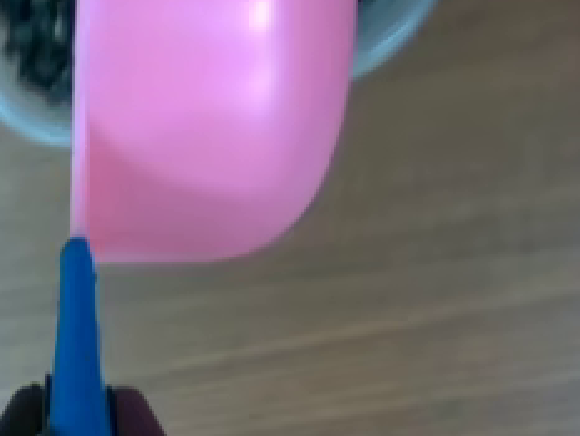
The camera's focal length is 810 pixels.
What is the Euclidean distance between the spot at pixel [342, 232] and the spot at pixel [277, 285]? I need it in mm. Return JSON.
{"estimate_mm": 34}

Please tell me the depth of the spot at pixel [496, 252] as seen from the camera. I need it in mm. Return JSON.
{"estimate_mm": 343}

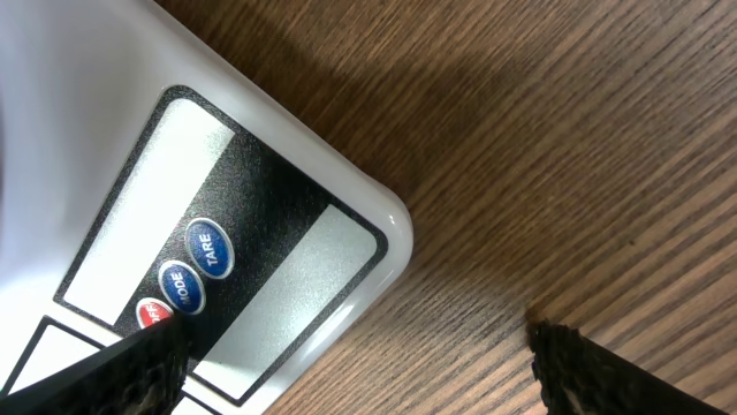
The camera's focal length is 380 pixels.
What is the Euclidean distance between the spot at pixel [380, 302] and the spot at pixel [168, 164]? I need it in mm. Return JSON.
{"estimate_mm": 63}

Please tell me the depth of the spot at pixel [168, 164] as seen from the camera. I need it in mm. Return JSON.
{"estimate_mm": 78}

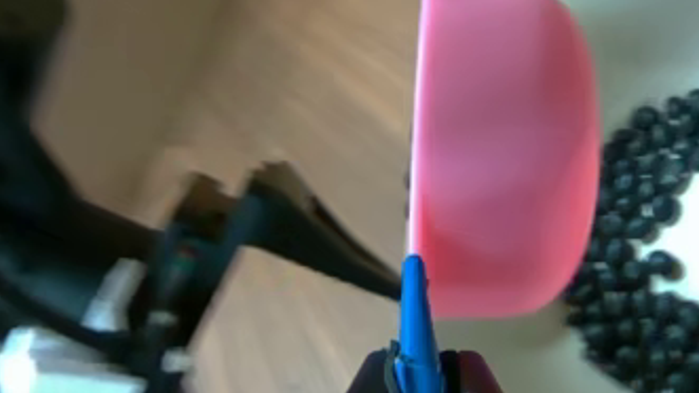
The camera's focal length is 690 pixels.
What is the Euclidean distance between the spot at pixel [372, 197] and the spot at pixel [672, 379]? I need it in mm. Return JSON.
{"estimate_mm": 286}

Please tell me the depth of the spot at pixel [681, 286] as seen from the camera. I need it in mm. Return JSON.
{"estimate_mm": 217}

